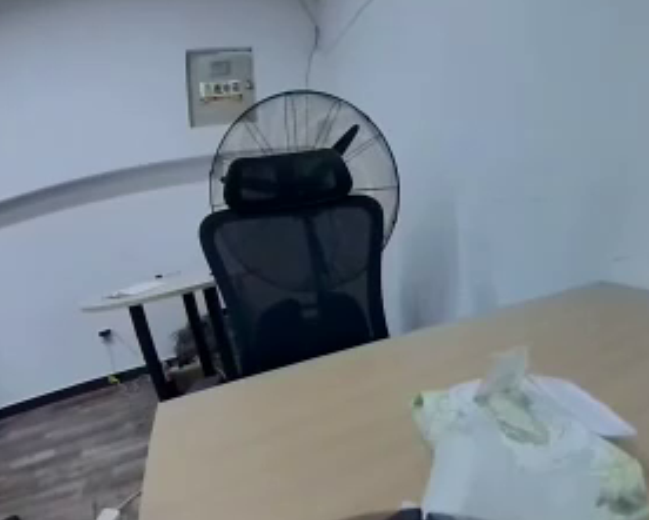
I need to know: is the spot at (563, 255) nearer the camera than the pack @ (525, 424) is? no
I need to know: is the spot at (323, 328) nearer the camera than the spot at (422, 269) is? yes
I need to know: is the spot at (142, 100) nearer the camera than the spot at (179, 285) is? no
I need to know: is the spot at (405, 175) nearer the camera than the spot at (631, 45) is? no
How much distance lies between the spot at (323, 328) and the pack @ (525, 424), point to point, in centimeters? Close to 87 cm.
How far are the spot at (631, 45) and the spot at (422, 269) from each other, in centimeters? Close to 121 cm.
